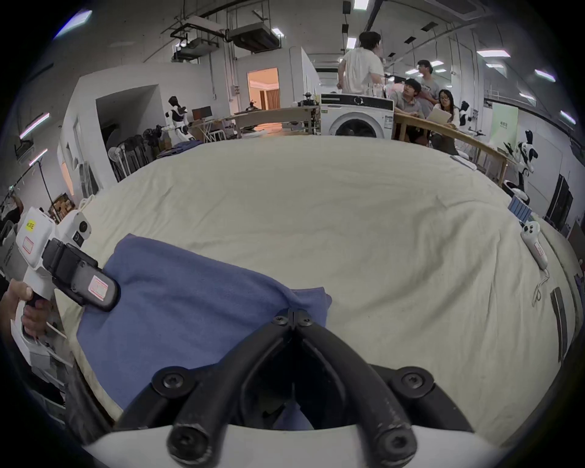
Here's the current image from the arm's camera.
### By what amount is the spot at pixel <177, 106> deeper than the spot at pixel <239, 130>?
0.82 m

### By what amount is the spot at pixel <271, 98> deeper than the spot at pixel <296, 190>?
4.66 m

### By what amount is the spot at pixel <291, 99> deeper than the spot at pixel <370, 237>?
4.52 m

### From where this photo was taken, how far away is the spot at pixel <349, 236>?
0.19 m

